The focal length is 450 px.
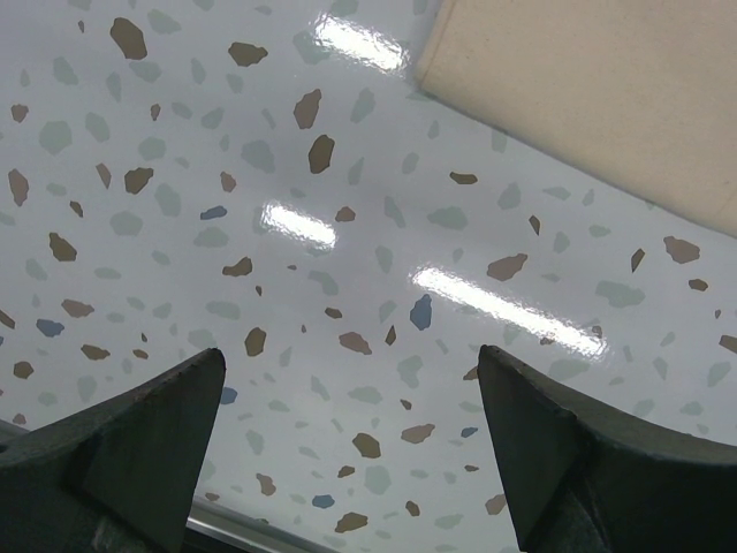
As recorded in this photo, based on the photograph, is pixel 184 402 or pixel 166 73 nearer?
pixel 184 402

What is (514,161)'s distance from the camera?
0.225 metres

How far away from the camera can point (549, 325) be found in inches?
9.85

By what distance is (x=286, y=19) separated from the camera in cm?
21.6

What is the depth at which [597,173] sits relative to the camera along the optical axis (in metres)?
0.223

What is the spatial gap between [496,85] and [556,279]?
105mm

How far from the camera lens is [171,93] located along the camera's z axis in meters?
0.232

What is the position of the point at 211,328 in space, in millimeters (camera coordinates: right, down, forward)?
(-100, 30, 273)

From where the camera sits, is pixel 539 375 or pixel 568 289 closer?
pixel 539 375

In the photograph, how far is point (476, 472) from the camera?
286 mm

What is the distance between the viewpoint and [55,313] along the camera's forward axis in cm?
28.1

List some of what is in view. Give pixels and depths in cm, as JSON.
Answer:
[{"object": "cloth wrap", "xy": [599, 93], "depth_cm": 21.2}]

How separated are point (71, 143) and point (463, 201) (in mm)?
217

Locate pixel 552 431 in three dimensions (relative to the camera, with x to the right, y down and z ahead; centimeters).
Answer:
(3.6, 3.1, 9.1)

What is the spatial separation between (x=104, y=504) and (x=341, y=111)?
0.641ft

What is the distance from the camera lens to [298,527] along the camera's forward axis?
316mm

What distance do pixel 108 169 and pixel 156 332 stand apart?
0.326ft
